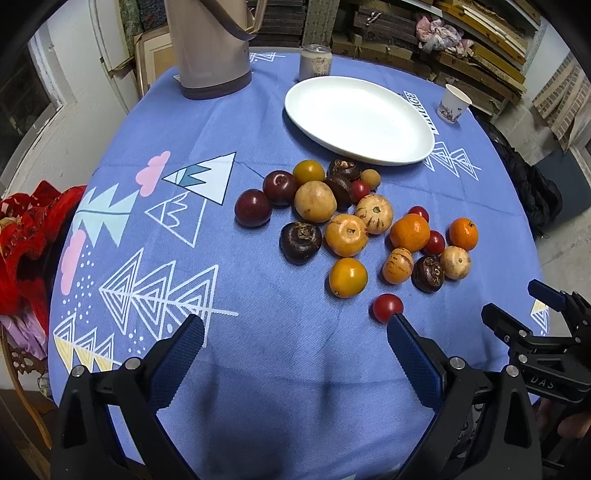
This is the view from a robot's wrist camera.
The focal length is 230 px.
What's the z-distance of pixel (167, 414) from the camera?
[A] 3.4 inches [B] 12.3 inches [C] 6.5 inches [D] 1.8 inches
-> C
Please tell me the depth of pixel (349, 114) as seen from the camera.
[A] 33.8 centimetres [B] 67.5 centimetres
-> A
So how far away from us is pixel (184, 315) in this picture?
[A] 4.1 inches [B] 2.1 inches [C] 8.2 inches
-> C
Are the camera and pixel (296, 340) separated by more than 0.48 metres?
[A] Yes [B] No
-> B
